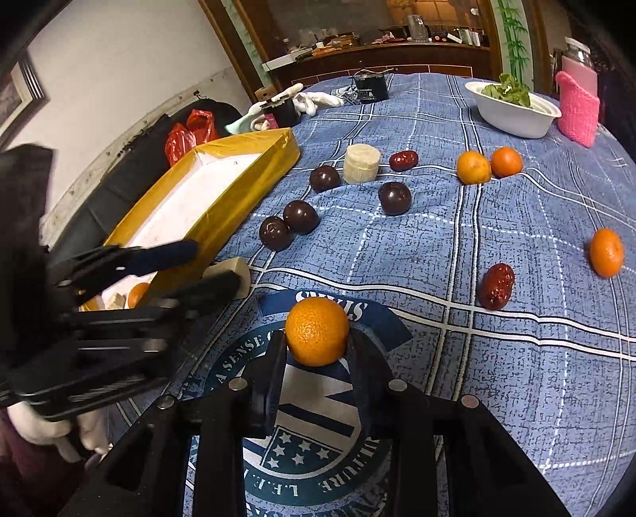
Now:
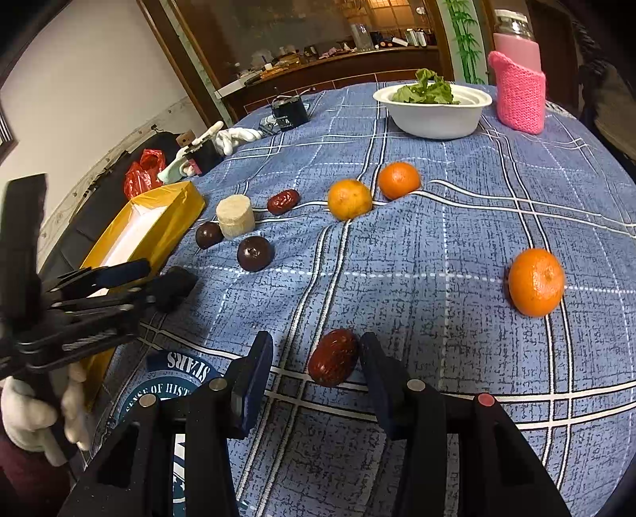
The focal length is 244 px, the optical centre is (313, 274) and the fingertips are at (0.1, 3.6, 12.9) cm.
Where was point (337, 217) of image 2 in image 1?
[462, 181]
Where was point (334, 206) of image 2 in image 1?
[466, 171]
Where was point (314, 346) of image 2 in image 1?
[473, 282]
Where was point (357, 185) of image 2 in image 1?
[483, 157]
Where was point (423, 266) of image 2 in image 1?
[536, 229]
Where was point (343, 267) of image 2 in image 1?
[478, 221]
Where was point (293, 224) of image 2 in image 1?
[422, 180]
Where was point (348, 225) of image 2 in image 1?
[480, 187]
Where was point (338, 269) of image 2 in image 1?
[475, 223]
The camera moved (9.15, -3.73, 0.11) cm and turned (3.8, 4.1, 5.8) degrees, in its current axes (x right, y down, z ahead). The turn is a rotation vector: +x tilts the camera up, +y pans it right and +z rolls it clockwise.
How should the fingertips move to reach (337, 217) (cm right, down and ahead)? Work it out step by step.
Match in image 1: (462, 181)
Lens distortion: too large to triangulate
Depth by eye ≈ 17.8 cm
Right of the camera = (x - centre x) * depth / focal length = (337 - 313) * 17.8 / 244 = 1.8 cm
Down from the camera = (y - centre y) * depth / focal length = (217 - 274) * 17.8 / 244 = -4.2 cm
From the fingertips = (right, down, depth) - fingertips = (1.8, -4.2, 17.8) - (0.1, 3.6, 12.9) = (1.7, -7.8, 4.9) cm
Between the fingers? no
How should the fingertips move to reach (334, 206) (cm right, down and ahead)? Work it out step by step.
Match in image 1: (466, 171)
Lens distortion: too large to triangulate
Depth by eye ≈ 17.3 cm
Right of the camera = (x - centre x) * depth / focal length = (334 - 313) * 17.3 / 244 = 1.5 cm
Down from the camera = (y - centre y) * depth / focal length = (206 - 274) * 17.3 / 244 = -4.8 cm
From the fingertips = (right, down, depth) - fingertips = (1.5, -4.8, 17.3) - (0.1, 3.6, 12.9) = (1.4, -8.4, 4.4) cm
Between the fingers? no
